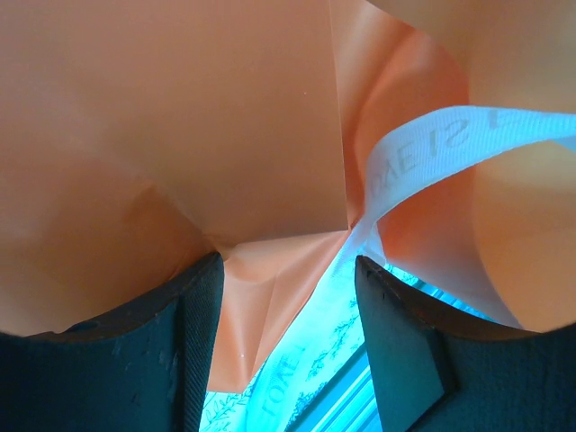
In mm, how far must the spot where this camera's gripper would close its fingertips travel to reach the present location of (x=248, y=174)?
40

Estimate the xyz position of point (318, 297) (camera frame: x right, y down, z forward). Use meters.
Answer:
(0.019, 0.046, 0.202)

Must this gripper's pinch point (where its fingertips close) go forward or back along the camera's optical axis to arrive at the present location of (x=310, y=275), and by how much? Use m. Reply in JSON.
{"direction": "forward", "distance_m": 0.034}

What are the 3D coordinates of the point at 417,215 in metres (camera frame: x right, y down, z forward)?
(0.063, -0.001, 0.168)

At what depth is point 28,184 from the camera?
4.06 inches

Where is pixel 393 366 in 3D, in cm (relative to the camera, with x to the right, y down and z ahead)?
(2.9, 4.0, 9.3)

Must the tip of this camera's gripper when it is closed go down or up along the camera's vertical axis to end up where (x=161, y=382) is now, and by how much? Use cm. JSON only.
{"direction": "down", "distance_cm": 2.0}

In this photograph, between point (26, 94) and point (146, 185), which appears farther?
point (146, 185)

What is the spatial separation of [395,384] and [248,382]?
4.46 inches

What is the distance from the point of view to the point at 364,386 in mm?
275

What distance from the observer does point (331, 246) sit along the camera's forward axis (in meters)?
0.184

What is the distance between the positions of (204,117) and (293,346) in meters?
0.142

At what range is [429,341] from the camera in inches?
2.70

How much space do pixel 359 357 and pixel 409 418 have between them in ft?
0.601

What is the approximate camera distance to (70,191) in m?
0.109

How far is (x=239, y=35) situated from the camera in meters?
0.123

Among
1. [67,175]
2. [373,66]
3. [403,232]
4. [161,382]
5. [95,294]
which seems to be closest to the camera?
[161,382]

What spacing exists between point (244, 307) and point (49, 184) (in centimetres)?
9.6

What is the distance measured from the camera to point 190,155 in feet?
0.418

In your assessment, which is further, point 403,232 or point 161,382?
point 403,232

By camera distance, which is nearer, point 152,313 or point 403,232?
point 152,313

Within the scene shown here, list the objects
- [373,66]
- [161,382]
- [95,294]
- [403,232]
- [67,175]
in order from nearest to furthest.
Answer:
1. [161,382]
2. [67,175]
3. [95,294]
4. [373,66]
5. [403,232]

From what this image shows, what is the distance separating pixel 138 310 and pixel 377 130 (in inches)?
4.96

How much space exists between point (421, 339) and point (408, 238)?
108 mm

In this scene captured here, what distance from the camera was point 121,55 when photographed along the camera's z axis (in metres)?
0.104

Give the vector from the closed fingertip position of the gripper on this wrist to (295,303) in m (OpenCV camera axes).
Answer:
(0.005, 0.026, 0.034)

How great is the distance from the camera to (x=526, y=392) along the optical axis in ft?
0.152
